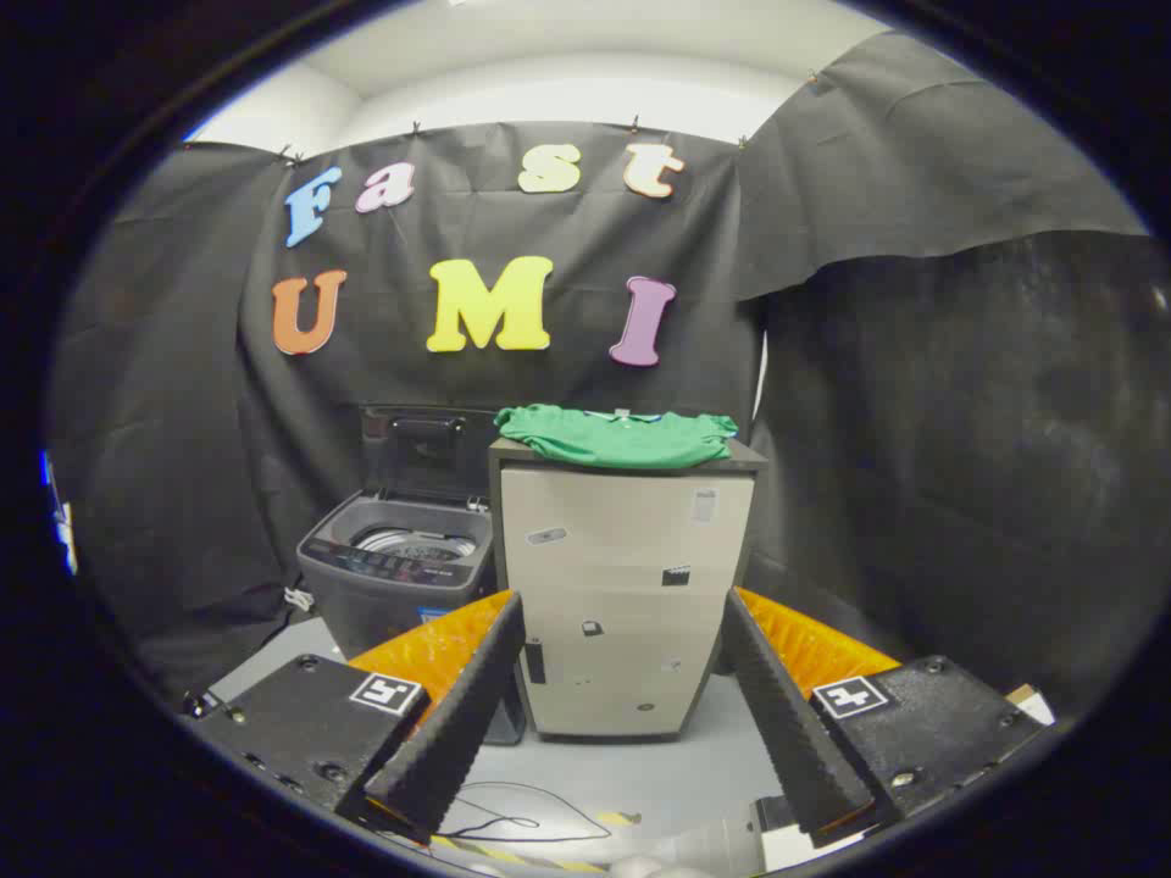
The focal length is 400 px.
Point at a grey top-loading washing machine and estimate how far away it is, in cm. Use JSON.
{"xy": [392, 583], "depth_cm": 49.8}
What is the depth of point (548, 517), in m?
0.505
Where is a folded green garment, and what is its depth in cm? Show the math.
Position in the image: (620, 437)
Edges: (499, 432), (728, 445)
Size in the image = sqrt((728 - 499)**2 + (445 - 432)**2) = 229 px
True size ~ 31.8 cm
Depth = focal length * true size / size in the image = 400 * 31.8 / 229 = 55.5 cm
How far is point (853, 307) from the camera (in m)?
0.667
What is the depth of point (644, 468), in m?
0.491
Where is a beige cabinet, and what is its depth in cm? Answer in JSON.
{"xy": [622, 585], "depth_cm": 55.4}
